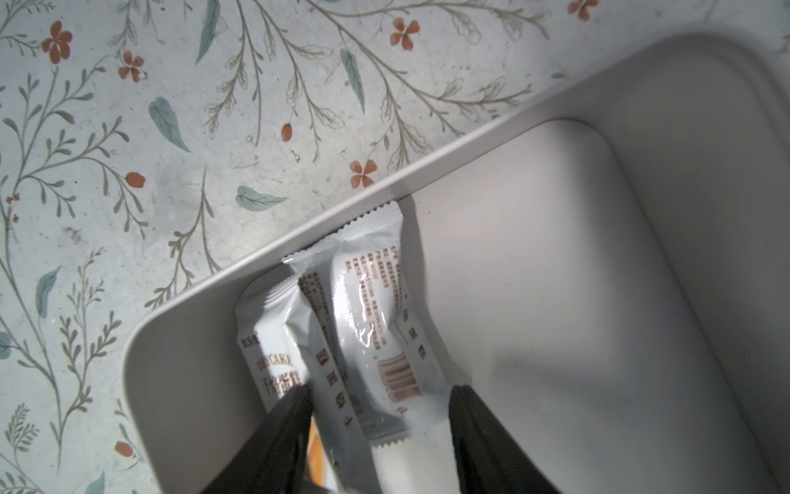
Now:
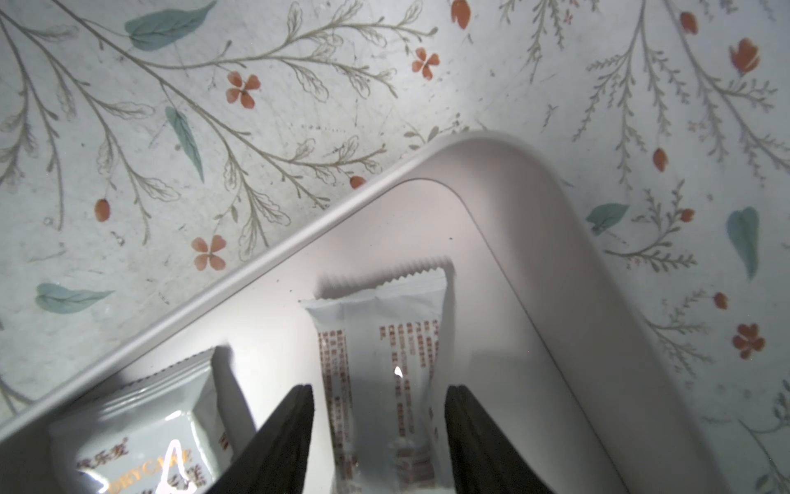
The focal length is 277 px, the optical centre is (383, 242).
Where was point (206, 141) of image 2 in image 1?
[369, 79]
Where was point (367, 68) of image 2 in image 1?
[521, 11]
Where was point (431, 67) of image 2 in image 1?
[588, 8]
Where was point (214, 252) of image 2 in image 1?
[366, 174]
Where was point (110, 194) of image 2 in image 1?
[293, 120]
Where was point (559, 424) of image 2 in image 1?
[698, 395]
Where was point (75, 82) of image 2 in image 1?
[277, 29]
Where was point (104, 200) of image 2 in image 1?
[288, 124]
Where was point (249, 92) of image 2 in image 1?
[410, 35]
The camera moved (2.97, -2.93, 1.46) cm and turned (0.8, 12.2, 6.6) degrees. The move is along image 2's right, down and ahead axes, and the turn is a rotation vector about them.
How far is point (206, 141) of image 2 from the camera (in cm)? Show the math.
Match in image 1: (369, 79)
Lens distortion: small, but non-square pixels can throw off triangulation
Depth ≈ 11.2 cm
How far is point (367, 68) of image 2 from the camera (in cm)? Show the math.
Match in image 1: (521, 11)
Lens distortion: small, but non-square pixels can throw off triangulation
Depth ≈ 11.8 cm
